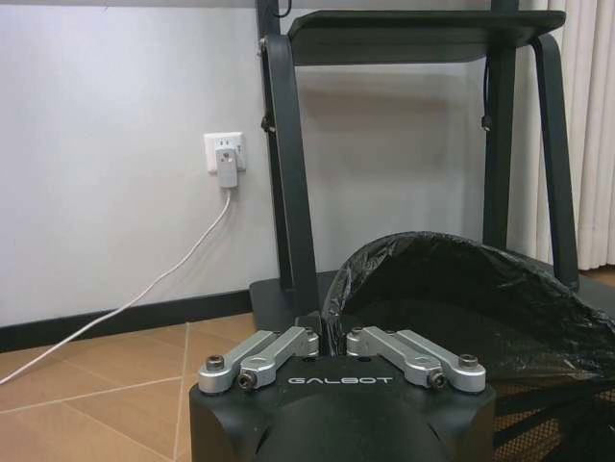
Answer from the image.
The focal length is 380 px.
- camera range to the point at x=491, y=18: 606 mm
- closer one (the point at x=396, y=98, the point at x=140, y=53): the point at x=140, y=53
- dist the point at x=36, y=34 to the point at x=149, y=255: 477 mm
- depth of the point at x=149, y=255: 855 mm
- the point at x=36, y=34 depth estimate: 715 mm
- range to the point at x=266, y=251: 922 mm
